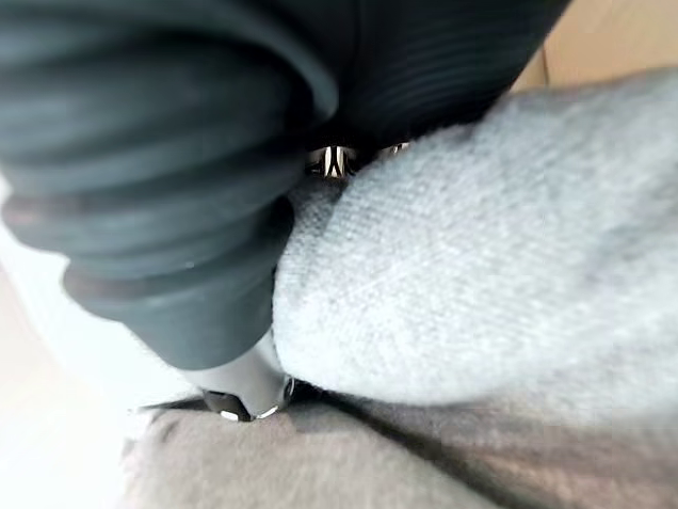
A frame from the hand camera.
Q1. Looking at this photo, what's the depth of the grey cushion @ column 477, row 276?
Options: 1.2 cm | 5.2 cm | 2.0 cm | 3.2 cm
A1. 5.2 cm

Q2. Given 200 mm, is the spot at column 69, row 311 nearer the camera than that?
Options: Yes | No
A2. Yes

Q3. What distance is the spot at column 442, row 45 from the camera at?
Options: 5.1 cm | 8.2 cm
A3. 5.1 cm

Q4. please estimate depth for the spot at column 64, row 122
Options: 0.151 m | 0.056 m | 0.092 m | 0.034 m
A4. 0.034 m

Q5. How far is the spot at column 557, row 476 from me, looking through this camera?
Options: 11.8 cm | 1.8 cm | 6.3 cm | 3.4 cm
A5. 6.3 cm

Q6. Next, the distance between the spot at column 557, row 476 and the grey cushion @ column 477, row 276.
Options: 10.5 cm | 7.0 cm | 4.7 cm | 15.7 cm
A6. 4.7 cm

